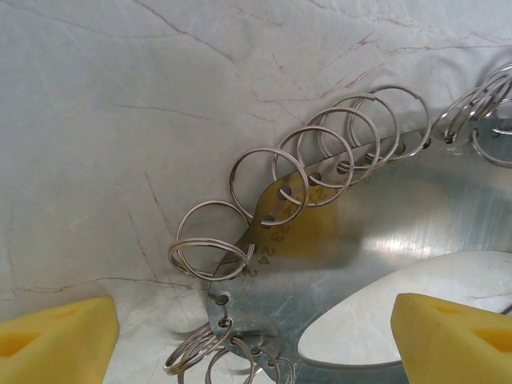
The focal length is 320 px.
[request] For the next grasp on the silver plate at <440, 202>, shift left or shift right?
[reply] right
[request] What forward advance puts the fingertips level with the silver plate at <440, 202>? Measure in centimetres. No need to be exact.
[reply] 3
